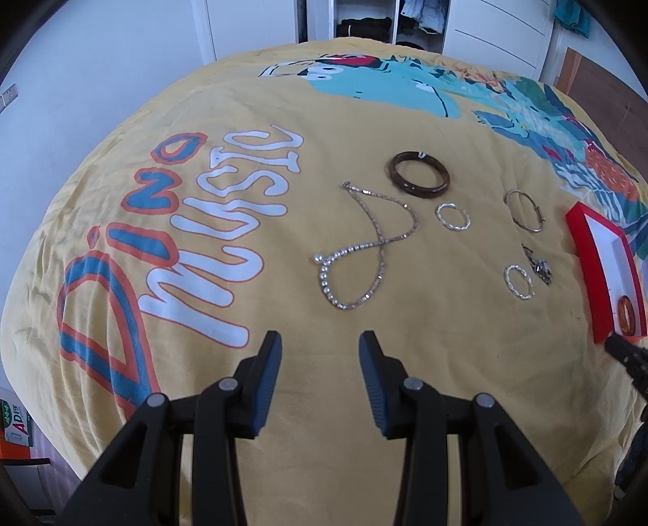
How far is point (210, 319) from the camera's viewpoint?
0.548ft

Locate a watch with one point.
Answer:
(539, 265)

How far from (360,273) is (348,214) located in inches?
2.46

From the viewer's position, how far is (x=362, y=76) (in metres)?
0.438

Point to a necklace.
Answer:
(365, 251)

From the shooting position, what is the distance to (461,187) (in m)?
0.252

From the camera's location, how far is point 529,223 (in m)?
0.234

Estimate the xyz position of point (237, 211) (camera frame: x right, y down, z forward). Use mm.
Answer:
(-78, -59, 221)

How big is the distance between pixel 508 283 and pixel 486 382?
0.101 meters

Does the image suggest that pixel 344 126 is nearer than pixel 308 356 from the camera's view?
No

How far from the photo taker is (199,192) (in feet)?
0.779

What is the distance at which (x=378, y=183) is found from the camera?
24.8 centimetres

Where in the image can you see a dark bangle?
(419, 175)

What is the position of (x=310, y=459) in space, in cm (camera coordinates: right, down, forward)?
(-0.7, 11.5, 12.2)

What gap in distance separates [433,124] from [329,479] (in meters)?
0.459

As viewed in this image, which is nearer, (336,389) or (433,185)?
(336,389)

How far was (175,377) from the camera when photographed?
0.142 meters

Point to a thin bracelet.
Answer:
[525,211]

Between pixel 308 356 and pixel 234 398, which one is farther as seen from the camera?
pixel 308 356

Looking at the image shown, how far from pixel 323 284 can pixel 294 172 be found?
0.138 m

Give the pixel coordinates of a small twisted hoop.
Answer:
(452,217)

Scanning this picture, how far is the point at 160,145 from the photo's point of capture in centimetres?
30.7
